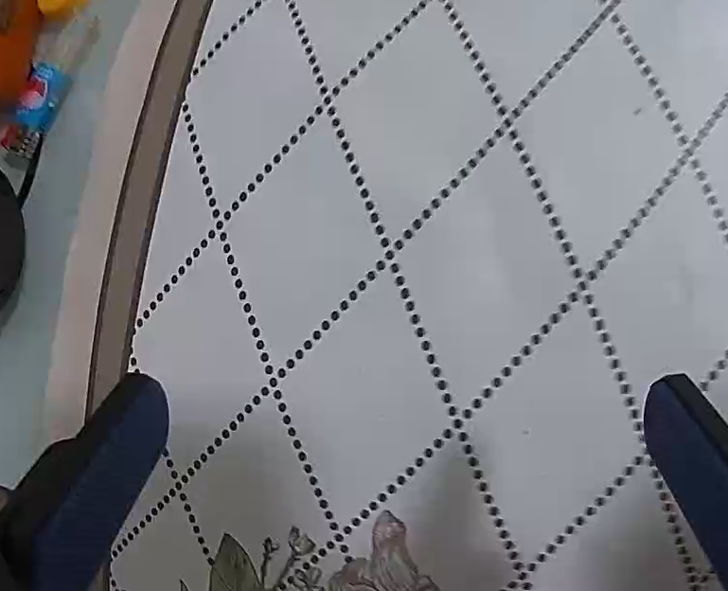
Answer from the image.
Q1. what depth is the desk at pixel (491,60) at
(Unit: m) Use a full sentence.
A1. The range from the camera to the desk at pixel (491,60) is 0.196 meters.

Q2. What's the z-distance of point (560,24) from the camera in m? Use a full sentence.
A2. Point (560,24) appears at a camera distance of 0.191 meters.

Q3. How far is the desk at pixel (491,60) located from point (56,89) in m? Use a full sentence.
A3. The vector from the desk at pixel (491,60) to point (56,89) has a length of 0.202 meters.

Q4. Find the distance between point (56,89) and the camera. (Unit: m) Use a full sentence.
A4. Point (56,89) has a depth from the camera of 0.240 meters.

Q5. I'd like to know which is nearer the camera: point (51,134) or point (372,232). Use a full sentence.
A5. Of the two, point (51,134) and point (372,232), the one nearest the camera is point (372,232).

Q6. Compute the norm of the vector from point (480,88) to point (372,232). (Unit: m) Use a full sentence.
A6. The distance separating point (480,88) and point (372,232) is roughly 0.065 meters.

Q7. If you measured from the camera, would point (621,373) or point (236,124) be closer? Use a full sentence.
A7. The nearer to the camera, of point (621,373) and point (236,124), is point (621,373).

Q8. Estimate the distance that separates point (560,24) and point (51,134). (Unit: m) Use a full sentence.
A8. The distance from point (560,24) to point (51,134) is 0.237 meters.

